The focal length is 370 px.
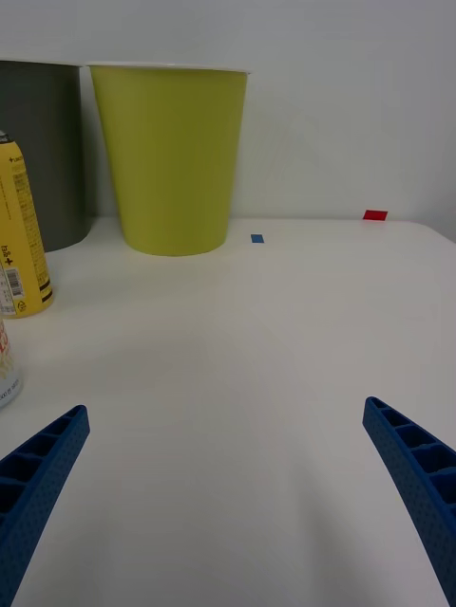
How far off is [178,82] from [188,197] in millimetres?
132

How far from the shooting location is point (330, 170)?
0.659 meters

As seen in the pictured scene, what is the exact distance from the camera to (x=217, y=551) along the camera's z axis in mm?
198

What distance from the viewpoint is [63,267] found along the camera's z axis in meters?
0.483

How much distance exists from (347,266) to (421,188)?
29.8cm

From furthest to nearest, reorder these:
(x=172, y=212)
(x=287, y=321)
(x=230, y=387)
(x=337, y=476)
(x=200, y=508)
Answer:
1. (x=172, y=212)
2. (x=287, y=321)
3. (x=230, y=387)
4. (x=337, y=476)
5. (x=200, y=508)

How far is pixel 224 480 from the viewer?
23.4cm

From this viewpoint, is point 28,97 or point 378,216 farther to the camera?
point 378,216

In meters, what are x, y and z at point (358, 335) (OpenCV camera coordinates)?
(0.134, 0.031, 0.378)

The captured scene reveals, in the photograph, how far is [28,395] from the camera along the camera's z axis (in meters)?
0.288

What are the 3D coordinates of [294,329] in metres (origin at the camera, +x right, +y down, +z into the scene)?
(0.070, 0.026, 0.383)

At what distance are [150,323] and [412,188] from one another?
0.568m

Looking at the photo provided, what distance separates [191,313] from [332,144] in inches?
16.82

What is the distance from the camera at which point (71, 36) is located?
53.2 centimetres

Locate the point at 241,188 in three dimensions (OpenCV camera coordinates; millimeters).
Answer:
(27, -209, 669)

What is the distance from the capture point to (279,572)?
0.191 meters

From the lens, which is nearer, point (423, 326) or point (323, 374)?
point (323, 374)

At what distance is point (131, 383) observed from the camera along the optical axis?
305mm

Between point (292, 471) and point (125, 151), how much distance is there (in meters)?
0.404

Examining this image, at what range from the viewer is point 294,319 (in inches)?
15.72

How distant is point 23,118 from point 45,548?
0.435 m

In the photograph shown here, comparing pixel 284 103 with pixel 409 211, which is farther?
pixel 409 211

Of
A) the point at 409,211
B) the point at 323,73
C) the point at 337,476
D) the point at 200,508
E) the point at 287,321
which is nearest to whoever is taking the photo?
the point at 200,508
